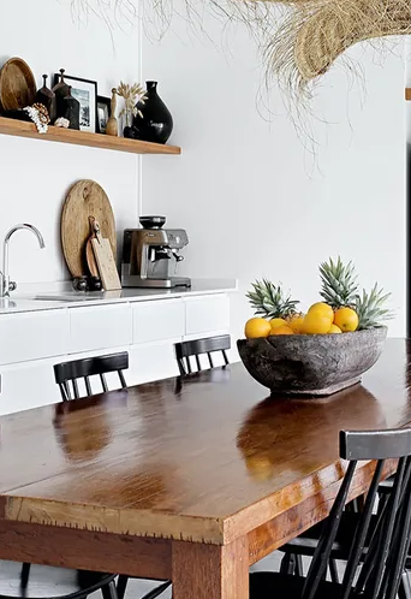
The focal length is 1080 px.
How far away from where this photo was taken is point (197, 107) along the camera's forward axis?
21.9 ft

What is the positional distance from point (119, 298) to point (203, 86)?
77.1 inches

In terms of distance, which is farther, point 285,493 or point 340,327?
point 340,327

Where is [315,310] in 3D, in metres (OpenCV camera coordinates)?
(0.30, 0.03, 2.99)

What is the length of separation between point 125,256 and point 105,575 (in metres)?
4.26

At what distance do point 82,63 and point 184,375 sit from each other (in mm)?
3083

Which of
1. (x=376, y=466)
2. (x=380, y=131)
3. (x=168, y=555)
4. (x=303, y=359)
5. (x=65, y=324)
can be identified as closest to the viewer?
(x=168, y=555)

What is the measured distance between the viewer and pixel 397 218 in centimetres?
610

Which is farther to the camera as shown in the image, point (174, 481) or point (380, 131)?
point (380, 131)

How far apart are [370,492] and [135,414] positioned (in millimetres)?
936

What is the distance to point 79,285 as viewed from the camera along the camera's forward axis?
19.5ft

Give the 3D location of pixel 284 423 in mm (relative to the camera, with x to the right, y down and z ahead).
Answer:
(191, 301, 2630)

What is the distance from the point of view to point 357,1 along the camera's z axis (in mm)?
3136

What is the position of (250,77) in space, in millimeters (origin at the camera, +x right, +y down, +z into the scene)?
(273, -1346, 6510)

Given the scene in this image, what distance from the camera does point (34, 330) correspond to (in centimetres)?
461

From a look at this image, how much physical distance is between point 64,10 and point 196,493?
4.67m

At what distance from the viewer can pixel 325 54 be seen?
3.57 metres

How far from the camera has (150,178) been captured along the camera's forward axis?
6.85 meters

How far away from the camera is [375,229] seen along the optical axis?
20.2ft

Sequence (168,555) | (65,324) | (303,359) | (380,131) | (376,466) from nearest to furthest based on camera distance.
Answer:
(168,555)
(376,466)
(303,359)
(65,324)
(380,131)

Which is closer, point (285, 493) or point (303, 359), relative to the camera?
point (285, 493)

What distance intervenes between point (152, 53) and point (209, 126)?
2.06 ft

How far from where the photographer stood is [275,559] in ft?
13.4
